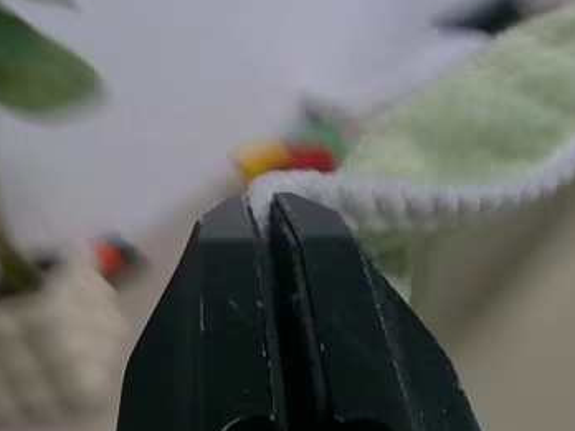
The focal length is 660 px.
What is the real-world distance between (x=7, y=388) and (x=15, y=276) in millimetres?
73

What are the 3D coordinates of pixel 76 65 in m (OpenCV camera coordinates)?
(-0.129, -0.092, 0.379)

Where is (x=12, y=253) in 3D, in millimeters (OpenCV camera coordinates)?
(-185, 26, 420)

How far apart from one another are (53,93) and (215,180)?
0.310m

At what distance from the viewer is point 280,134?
2.351 feet

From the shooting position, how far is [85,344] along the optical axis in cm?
41.3

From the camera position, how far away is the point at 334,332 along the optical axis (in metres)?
0.068

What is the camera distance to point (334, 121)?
0.684 metres

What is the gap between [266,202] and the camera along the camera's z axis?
0.096m

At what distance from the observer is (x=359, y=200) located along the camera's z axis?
0.105m

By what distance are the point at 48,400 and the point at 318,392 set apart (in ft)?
1.304

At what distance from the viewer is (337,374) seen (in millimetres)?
64

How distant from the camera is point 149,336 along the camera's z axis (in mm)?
69

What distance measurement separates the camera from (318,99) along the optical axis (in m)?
0.703

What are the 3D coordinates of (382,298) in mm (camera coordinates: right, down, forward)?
(10, 9, 73)
